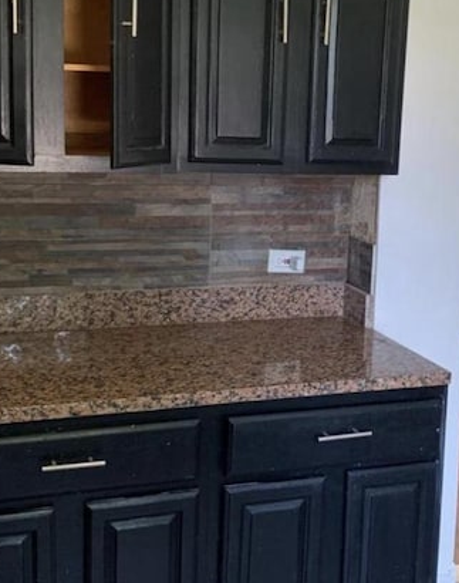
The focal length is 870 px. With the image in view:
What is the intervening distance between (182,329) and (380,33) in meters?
1.02

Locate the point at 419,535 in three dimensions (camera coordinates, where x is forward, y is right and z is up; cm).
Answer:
(229, 50, -64)

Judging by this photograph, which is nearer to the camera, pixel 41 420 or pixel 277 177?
pixel 41 420

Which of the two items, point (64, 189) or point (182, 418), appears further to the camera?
point (64, 189)

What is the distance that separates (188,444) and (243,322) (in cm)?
68

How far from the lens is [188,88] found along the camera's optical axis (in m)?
2.25

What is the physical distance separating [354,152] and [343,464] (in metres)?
0.84

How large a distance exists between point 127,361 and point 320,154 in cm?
76

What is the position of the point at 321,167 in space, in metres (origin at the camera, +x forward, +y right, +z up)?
(2.38, 0.26, 0.34)

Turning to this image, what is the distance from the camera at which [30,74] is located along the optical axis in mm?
2111

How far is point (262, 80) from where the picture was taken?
2.29m

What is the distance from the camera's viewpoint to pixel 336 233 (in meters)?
2.76

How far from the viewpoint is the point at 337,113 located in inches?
92.6

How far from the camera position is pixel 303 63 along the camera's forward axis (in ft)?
7.55

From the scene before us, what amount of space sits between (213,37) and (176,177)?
48 centimetres

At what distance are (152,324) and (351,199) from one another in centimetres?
74

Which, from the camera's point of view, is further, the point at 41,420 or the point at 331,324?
the point at 331,324

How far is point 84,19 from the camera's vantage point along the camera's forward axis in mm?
2386

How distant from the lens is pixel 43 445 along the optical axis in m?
1.97

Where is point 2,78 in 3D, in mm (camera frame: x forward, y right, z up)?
(2098, -541, 509)

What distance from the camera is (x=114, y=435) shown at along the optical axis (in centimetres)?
202
